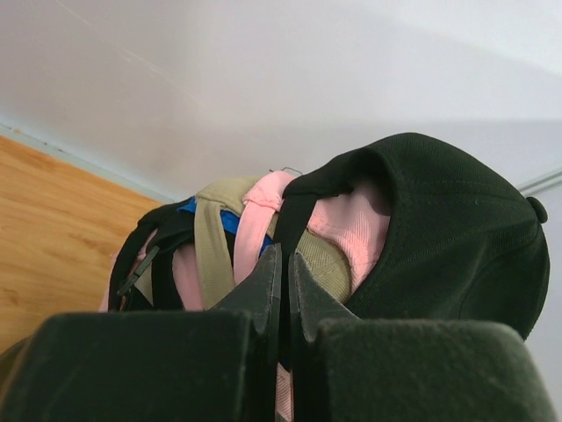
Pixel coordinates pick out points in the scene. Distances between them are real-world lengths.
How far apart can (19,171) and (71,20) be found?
0.811 ft

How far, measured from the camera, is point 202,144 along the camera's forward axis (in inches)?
25.19

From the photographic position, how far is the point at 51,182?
557 millimetres

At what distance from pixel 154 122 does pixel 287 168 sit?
27.5 cm

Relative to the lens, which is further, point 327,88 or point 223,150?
point 223,150

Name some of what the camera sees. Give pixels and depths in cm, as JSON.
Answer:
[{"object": "blue cap", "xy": [230, 221], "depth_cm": 17.1}, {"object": "black cap", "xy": [448, 229], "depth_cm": 16.0}, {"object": "pink cap", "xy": [351, 224], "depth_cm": 16.4}, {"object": "tan cap", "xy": [209, 242], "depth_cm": 16.6}, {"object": "wooden desk", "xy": [44, 212], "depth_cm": 52.8}]

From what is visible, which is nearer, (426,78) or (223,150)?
(426,78)

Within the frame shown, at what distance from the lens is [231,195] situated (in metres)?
0.177

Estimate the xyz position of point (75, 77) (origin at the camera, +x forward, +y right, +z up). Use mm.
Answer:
(497, -309, 200)

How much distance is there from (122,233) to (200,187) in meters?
0.193

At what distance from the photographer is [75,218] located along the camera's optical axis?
1.842 feet

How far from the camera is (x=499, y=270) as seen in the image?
168 millimetres

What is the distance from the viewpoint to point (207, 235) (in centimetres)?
16.8

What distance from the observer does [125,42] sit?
0.462m

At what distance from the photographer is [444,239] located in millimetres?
158

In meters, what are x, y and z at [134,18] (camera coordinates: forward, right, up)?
(0.438, -0.196, 0.252)

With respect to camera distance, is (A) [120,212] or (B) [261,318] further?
(A) [120,212]

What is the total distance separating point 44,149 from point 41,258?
0.654 ft
